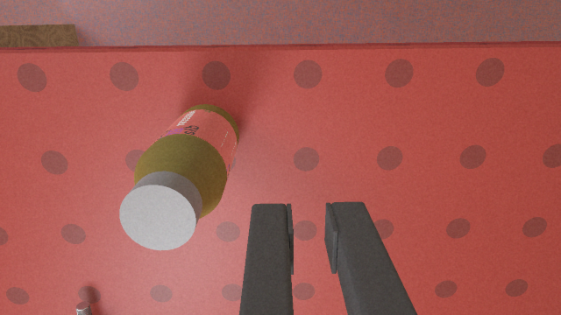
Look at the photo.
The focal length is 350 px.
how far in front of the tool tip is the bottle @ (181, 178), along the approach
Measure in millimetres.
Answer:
~30 millimetres
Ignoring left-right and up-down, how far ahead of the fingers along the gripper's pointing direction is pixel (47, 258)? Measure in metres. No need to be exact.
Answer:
~0.13 metres
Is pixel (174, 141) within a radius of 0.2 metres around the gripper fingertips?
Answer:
Yes
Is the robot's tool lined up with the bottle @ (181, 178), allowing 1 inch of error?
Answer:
No
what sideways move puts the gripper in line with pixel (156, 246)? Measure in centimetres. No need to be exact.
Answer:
6 centimetres left
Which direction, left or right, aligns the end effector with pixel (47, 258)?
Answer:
Left
